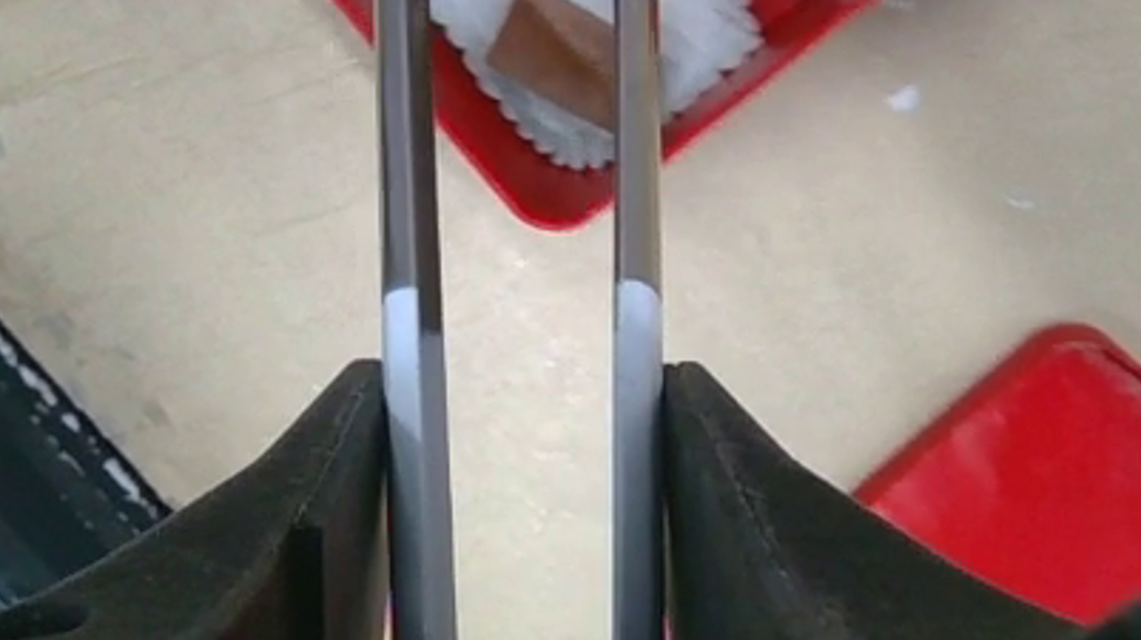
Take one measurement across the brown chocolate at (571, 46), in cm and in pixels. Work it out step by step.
True size ~ 2.1 cm
Edges: (543, 98), (590, 14)
Size in pixels = sqrt((590 - 543)**2 + (98 - 14)**2) = 96 px
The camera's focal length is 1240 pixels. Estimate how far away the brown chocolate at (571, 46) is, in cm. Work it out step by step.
Distance = focal length * true size / size in pixels = 1240 * 2.1 / 96 = 27.1 cm
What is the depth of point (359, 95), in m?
0.305
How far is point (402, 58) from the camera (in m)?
0.139
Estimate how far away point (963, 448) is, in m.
0.310
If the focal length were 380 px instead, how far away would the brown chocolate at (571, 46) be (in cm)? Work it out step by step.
Distance = focal length * true size / size in pixels = 380 * 2.1 / 96 = 8.3 cm
